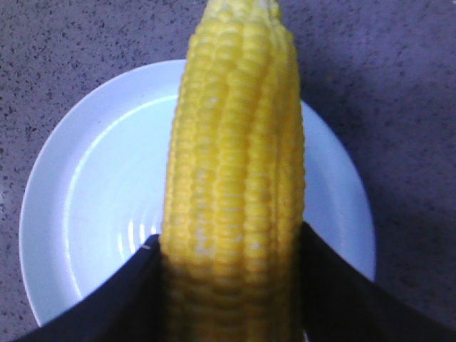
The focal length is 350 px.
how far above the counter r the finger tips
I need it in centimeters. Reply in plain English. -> The tips are 7.7 cm up.
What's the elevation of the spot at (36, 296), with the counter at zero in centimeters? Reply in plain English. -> It's 1.8 cm up.
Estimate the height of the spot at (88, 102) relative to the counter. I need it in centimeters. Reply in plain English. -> It's 2.1 cm up.
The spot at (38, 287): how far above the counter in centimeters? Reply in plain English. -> It's 1.7 cm up.
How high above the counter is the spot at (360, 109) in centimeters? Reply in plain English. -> It's 0.0 cm up.
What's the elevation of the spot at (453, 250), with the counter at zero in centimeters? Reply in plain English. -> It's 0.0 cm up.
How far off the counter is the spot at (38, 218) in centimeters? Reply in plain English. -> It's 1.5 cm up.
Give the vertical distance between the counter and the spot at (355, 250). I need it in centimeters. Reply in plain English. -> Its height is 1.5 cm.
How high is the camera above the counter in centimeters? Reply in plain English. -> The camera is at 19.6 cm.
